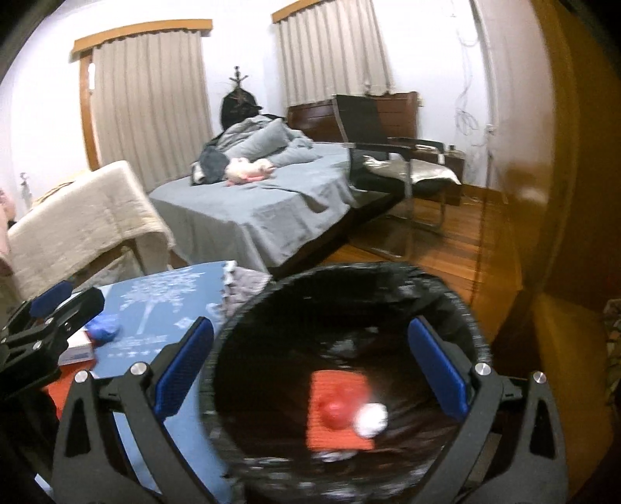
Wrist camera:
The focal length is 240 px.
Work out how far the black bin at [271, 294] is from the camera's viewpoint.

35.5 centimeters

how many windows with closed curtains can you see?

there are two.

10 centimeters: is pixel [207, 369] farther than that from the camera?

yep

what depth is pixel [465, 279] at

104.5 centimeters

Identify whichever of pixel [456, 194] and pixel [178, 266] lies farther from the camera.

pixel [456, 194]

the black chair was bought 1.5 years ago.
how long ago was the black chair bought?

1.5 years ago

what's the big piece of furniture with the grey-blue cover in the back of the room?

it's a bed.

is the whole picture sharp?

no, it's a bit soft and blurry, especially around the items in the foreground.

